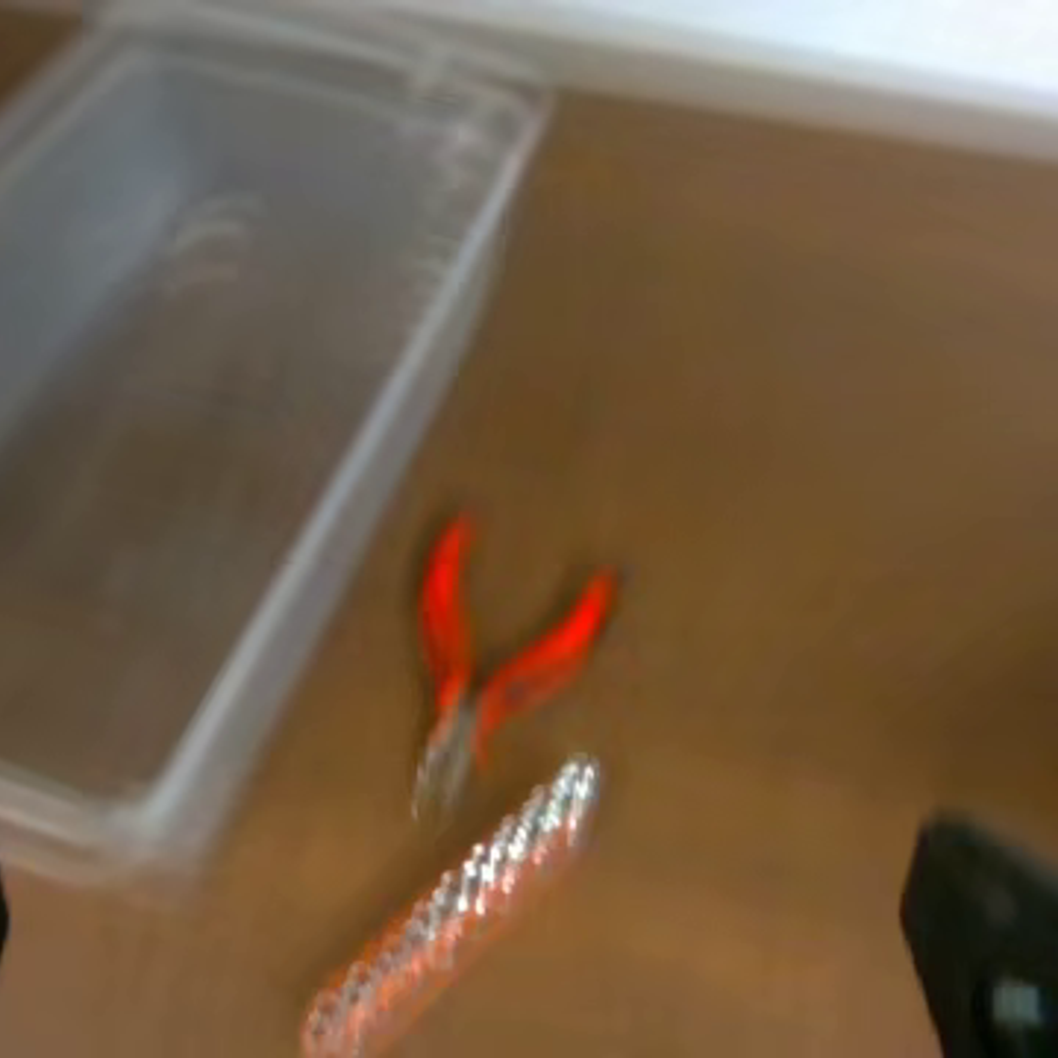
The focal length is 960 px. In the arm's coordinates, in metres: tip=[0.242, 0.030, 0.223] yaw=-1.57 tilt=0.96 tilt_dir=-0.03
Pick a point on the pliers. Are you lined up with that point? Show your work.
Pliers: pixel (474, 703)
Where the gripper would land if lowered straight down: (418, 993)
Offset right in the image ≈ 0.017 m
Offset up in the image ≈ 0.096 m
Image right, in the arm's axes = (cos(yaw), sin(yaw)) = (cos(-1.57), sin(-1.57)) = (0.001, -1.000)
Image up, in the arm's axes = (-sin(yaw), cos(yaw)) = (1.000, 0.001)
Move = offset right × image right + offset up × image up = 0.017 × (0.001, -1.000) + 0.096 × (1.000, 0.001) = (0.096, -0.017) m
New position = tip + move = (0.242, 0.030) + (0.096, -0.017) = (0.338, 0.013) m
Length of the move = √(0.096² + (-0.017)²) = 0.097 m
Lined up (within 0.02 m)? 0.097 ≥ 0.02, so no
